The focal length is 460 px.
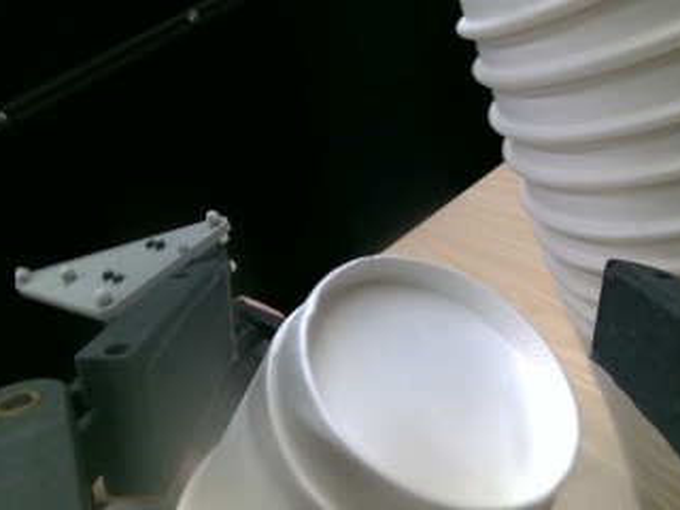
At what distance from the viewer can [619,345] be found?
8.3 cm

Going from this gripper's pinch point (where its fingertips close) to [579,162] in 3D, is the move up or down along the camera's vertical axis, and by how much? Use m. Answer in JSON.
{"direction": "up", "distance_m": 0.032}

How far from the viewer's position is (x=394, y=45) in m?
1.22

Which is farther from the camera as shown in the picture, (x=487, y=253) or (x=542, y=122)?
(x=487, y=253)

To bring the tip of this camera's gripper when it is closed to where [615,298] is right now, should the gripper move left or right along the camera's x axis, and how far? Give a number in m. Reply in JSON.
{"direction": "right", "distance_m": 0.035}

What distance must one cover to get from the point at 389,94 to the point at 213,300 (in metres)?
1.26

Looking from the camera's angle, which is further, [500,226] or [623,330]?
[500,226]

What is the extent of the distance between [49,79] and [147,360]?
118.0 centimetres

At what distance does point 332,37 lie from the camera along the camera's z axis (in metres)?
1.17

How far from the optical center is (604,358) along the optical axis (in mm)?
87

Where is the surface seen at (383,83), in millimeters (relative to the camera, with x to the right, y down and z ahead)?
(119, -461, 1239)

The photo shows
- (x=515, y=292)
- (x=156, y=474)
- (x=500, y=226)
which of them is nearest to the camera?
(x=156, y=474)

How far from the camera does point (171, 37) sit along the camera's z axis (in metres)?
1.08

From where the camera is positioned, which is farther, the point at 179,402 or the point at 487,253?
the point at 487,253

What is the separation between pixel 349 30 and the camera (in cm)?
117.5

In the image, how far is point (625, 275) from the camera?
8.2 cm

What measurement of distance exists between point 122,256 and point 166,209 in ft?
3.27

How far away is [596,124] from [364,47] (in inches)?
47.08

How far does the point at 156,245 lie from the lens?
0.21 metres

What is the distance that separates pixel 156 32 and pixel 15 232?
53.9 centimetres

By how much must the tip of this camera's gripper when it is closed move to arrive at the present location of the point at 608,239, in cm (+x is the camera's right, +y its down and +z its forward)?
(5.8, -1.1, 1.2)

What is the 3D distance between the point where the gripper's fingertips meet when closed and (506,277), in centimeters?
31.6

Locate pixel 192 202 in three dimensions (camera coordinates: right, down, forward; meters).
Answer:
(-0.360, -0.128, 1.159)

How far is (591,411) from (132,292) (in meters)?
0.25

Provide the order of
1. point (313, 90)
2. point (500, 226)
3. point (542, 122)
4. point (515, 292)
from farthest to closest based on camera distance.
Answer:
point (313, 90)
point (500, 226)
point (515, 292)
point (542, 122)

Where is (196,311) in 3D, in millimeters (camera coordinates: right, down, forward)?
(-25, 10, 84)

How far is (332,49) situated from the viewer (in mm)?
1174
